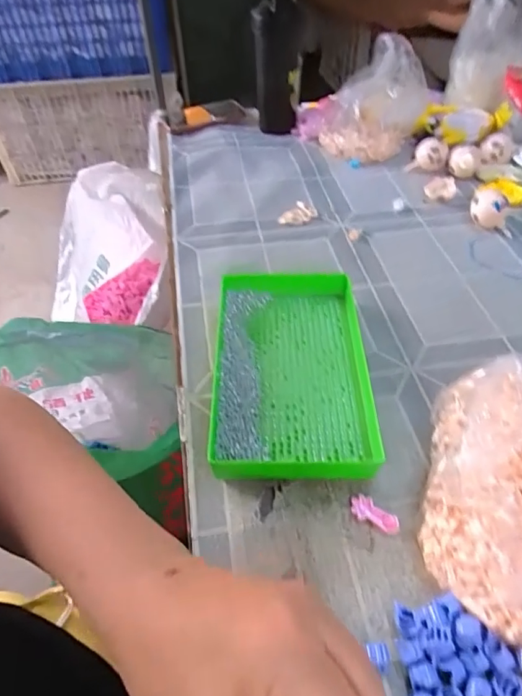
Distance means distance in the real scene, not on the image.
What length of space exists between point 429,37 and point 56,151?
5.880 ft

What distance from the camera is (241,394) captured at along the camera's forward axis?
0.462m

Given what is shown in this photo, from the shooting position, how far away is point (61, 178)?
2.233m

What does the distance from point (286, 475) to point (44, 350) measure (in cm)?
45.7

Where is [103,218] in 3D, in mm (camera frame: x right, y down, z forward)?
(-341, -279, 1030)

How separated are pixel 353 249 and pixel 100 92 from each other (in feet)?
6.044

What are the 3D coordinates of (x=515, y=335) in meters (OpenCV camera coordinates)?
(0.290, -0.014, 0.544)

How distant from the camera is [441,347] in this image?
1.725ft

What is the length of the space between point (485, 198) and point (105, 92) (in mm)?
1879

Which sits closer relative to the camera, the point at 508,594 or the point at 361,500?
the point at 508,594

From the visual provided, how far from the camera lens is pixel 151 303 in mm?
832

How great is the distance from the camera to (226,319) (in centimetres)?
53.3

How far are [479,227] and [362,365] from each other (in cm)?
32.3

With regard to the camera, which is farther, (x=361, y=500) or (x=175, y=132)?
(x=175, y=132)

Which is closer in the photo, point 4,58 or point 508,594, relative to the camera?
point 508,594

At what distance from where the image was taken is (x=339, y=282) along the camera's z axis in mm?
555

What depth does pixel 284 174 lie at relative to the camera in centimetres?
79.3

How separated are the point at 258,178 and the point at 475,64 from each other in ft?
1.520

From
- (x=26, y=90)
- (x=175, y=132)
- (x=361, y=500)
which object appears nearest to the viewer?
(x=361, y=500)

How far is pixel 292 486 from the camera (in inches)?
16.39

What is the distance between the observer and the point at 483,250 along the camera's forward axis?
64.1cm

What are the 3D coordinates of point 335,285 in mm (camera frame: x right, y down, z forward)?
(87, -73, 557)

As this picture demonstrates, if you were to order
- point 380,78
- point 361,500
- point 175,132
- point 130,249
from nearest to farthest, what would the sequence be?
point 361,500 → point 380,78 → point 175,132 → point 130,249
